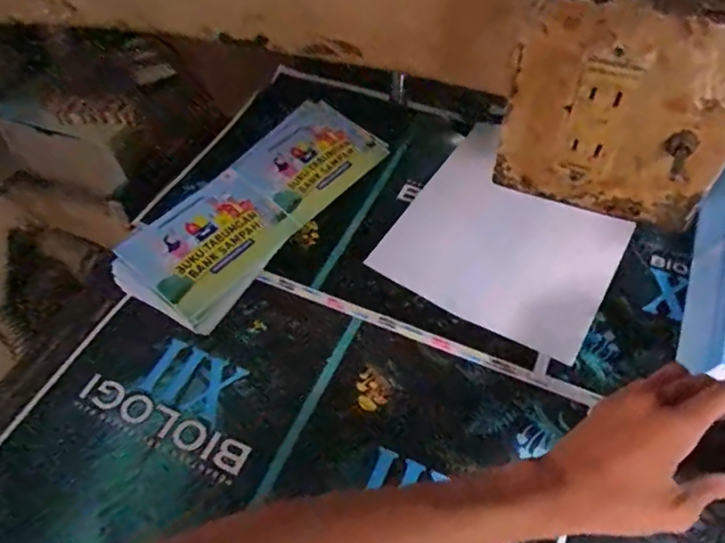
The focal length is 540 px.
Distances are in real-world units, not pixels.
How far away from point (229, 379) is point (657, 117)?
375mm

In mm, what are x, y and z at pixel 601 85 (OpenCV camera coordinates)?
(124, -97, 282)

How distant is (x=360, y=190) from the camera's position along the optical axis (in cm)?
59.9

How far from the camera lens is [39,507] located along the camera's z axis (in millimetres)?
411

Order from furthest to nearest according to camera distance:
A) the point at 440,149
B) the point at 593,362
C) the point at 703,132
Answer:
the point at 440,149 > the point at 593,362 > the point at 703,132

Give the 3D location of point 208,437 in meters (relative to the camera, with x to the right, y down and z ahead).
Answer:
(-0.126, 0.136, 0.445)

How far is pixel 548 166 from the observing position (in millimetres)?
330

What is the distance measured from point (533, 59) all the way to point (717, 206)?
355mm

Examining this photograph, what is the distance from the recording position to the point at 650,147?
29.4cm

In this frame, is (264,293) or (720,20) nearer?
(720,20)

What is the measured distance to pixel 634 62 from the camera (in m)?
0.267

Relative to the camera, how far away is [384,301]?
520 mm

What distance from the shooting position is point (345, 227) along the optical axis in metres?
0.566

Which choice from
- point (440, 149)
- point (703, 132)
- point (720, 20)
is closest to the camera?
point (720, 20)

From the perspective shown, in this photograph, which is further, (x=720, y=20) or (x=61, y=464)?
(x=61, y=464)

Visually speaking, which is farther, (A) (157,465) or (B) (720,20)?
(A) (157,465)

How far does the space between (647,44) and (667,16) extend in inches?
0.54

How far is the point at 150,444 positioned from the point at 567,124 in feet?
1.282

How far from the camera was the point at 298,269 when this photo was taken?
0.535 meters

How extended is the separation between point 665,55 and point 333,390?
0.337 m

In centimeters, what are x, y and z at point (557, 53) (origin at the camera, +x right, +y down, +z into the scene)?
(10.0, -11.2, 27.9)

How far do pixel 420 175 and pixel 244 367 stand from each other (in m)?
0.291

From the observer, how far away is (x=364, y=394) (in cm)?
46.2
